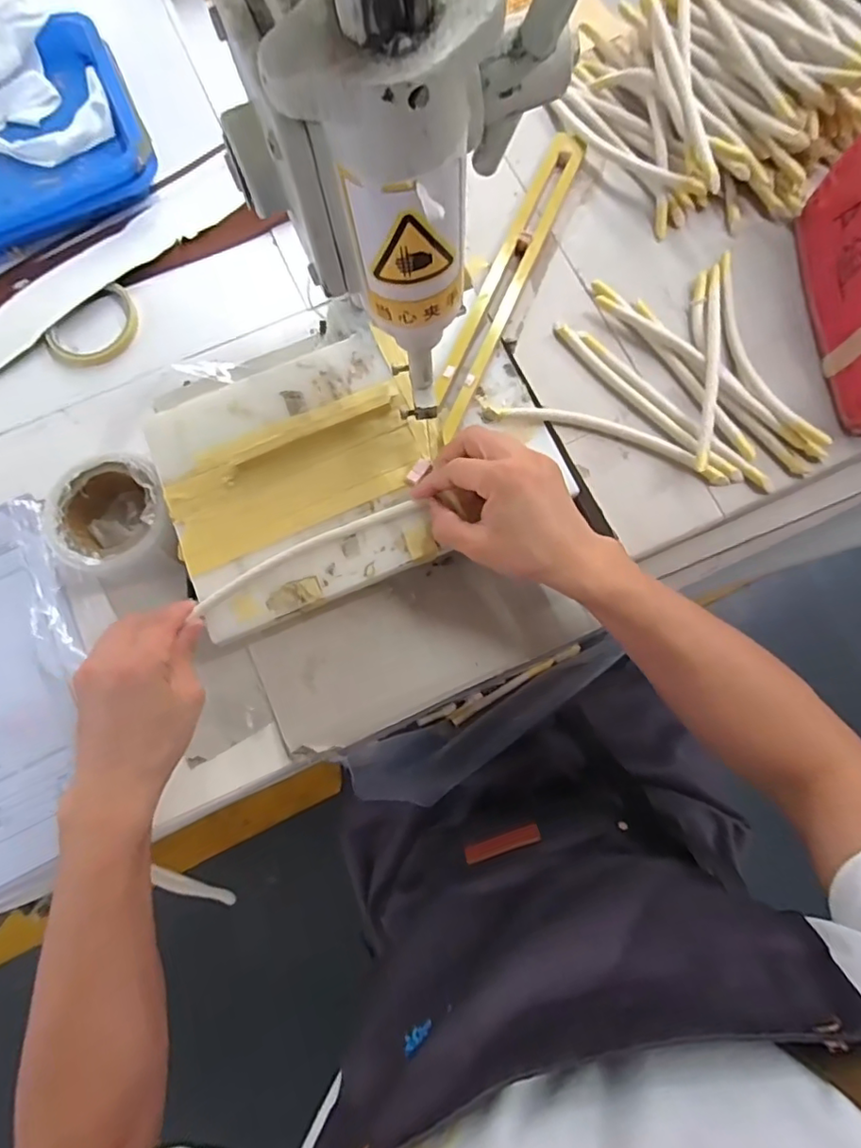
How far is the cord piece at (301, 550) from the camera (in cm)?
43.0
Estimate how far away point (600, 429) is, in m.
0.440
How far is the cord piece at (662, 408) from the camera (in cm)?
44.4
